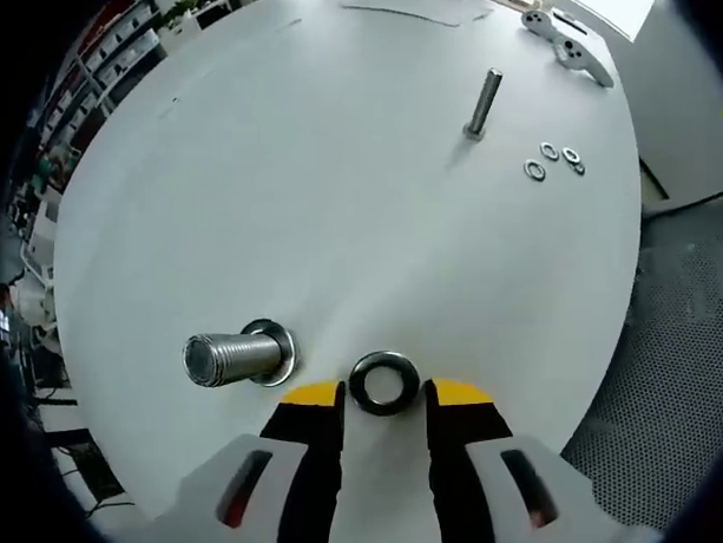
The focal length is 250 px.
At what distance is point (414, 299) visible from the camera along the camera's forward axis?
0.435ft

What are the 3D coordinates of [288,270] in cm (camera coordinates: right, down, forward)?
(-4.3, 0.0, 14.4)

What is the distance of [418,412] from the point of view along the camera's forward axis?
11.8cm

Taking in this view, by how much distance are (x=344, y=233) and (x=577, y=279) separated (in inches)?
6.30

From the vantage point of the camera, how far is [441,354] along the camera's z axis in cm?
12.4

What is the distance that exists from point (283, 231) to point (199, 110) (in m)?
0.230

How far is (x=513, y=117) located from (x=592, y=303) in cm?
16.8

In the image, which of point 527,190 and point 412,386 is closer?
point 412,386

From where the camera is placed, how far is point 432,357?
0.408 ft

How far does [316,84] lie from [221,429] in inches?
11.55

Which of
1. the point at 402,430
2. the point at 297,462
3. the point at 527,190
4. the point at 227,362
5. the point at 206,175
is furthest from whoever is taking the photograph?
the point at 206,175

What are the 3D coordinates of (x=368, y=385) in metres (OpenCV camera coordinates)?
(0.003, 0.061, 0.124)

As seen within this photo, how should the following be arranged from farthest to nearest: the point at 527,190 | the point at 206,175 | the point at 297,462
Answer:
the point at 206,175, the point at 527,190, the point at 297,462

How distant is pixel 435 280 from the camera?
134 millimetres

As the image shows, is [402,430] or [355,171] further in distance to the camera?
[355,171]

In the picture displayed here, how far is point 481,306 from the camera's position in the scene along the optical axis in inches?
5.02

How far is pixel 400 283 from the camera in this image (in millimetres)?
135

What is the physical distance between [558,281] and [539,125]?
14.9 cm

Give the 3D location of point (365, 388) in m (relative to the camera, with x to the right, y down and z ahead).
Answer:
(0.001, 0.062, 0.122)

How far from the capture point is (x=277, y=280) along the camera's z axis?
0.469 feet

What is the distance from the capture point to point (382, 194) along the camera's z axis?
14.9 cm

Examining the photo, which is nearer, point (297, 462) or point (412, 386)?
point (297, 462)

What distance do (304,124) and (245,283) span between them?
0.427ft
